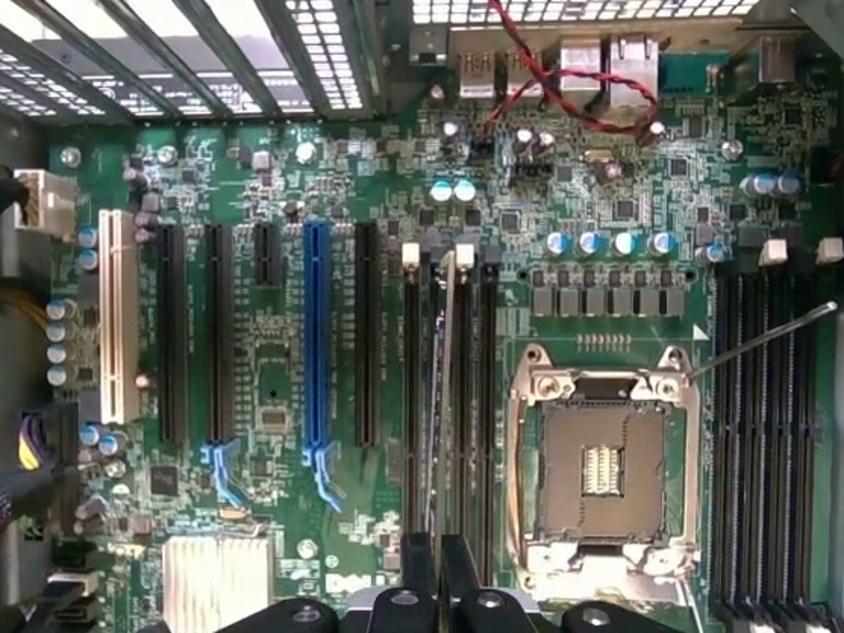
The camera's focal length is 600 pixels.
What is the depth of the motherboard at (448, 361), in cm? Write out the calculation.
Real size ≈ 31.8 cm
Edges: (49, 352), (829, 370)
Size in pixels = √((829 - 49)² + (370 - 352)²) = 780 px
Distance = focal length × real size / size in pixels = 600 × 31.8 / 780 = 24.5 cm
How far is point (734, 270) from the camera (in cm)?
22.6
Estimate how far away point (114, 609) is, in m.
0.257
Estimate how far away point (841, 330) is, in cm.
23.5
